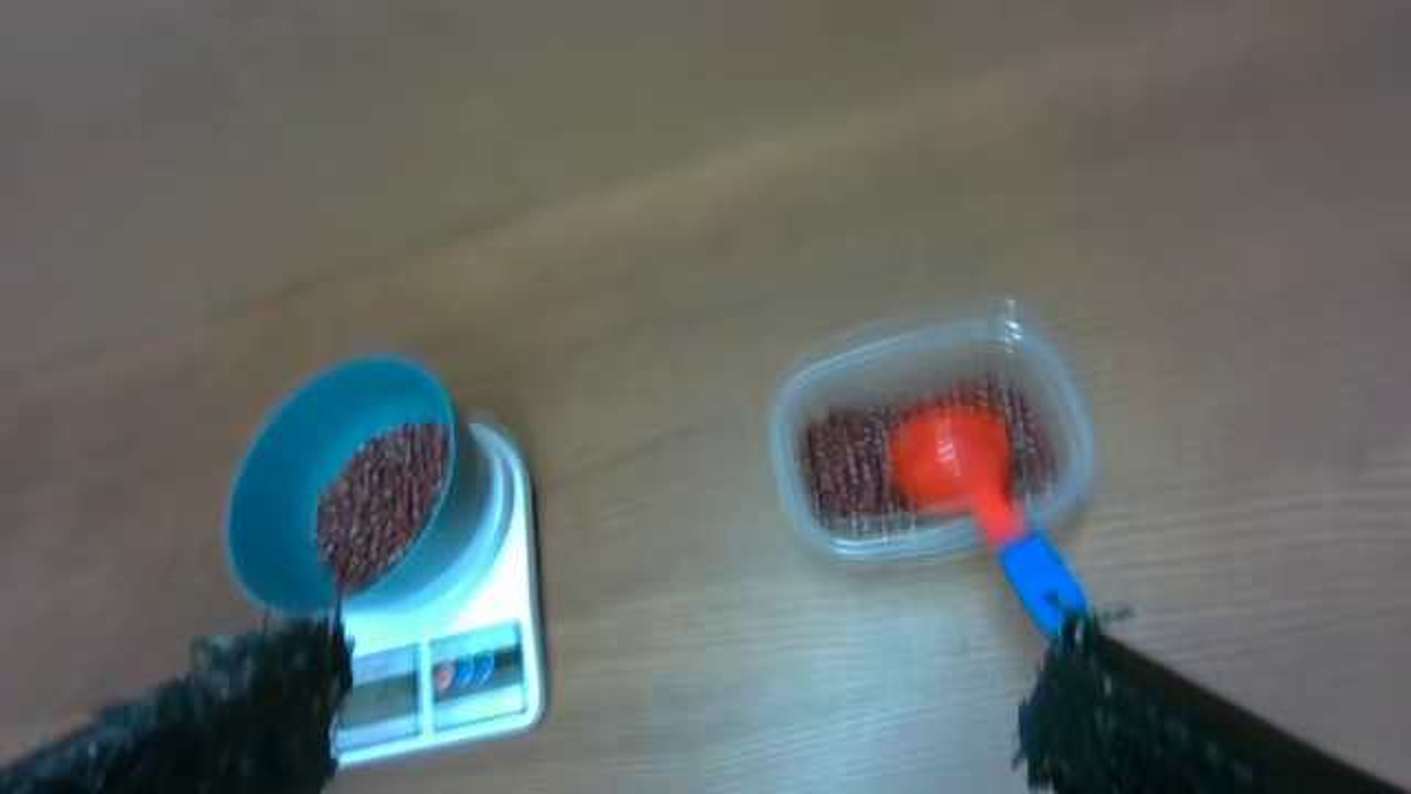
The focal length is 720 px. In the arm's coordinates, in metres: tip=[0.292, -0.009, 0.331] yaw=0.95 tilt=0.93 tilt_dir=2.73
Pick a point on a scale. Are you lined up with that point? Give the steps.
Scale: pixel (448, 647)
Spot straight below the gripper: (867, 735)
Gap right in the picture ≈ -0.256 m
Gap up in the picture ≈ 0.049 m
Picture right, in the arm's axes = (cos(yaw), sin(yaw)) = (cos(0.95), sin(0.95)) = (0.582, 0.813)
Picture up, in the arm's axes = (-sin(yaw), cos(yaw)) = (-0.813, 0.582)
Move = gap right × picture right + gap up × picture up = -0.256 × (0.582, 0.813) + 0.049 × (-0.813, 0.582) = (-0.189, -0.180) m
Target = tip + move = (0.292, -0.009) + (-0.189, -0.180) = (0.103, -0.189) m
Length of the move = √((-0.189)² + (-0.180)²) = 0.261 m
Lined up (within 0.02 m)? 0.261 ≥ 0.02, so no
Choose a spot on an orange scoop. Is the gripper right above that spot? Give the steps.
Orange scoop: pixel (949, 451)
Spot straight below the gripper: (867, 735)
Gap right in the picture ≈ 0.059 m
Gap up in the picture ≈ 0.137 m
Picture right, in the arm's axes = (cos(yaw), sin(yaw)) = (cos(0.95), sin(0.95)) = (0.582, 0.813)
Picture up, in the arm's axes = (-sin(yaw), cos(yaw)) = (-0.813, 0.582)
Move = gap right × picture right + gap up × picture up = 0.059 × (0.582, 0.813) + 0.137 × (-0.813, 0.582) = (-0.077, 0.128) m
Target = tip + move = (0.292, -0.009) + (-0.077, 0.128) = (0.215, 0.119) m
Length of the move = √((-0.077)² + 0.128²) = 0.149 m
Lined up (within 0.02 m)? 0.149 ≥ 0.02, so no
